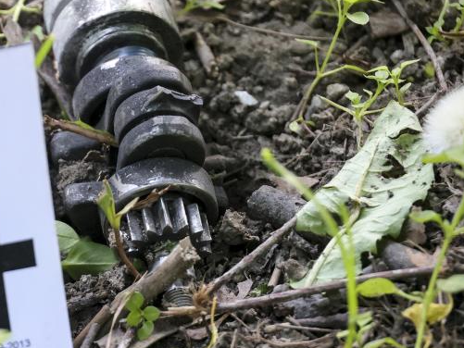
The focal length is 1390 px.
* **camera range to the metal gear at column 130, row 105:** 16.4 in
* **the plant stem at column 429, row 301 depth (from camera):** 13.4 in
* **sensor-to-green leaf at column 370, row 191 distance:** 15.8 in
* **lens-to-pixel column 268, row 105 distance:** 18.3 in
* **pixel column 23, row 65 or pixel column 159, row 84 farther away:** pixel column 159, row 84
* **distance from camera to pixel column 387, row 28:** 18.8 in
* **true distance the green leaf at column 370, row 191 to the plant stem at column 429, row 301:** 2.7 in
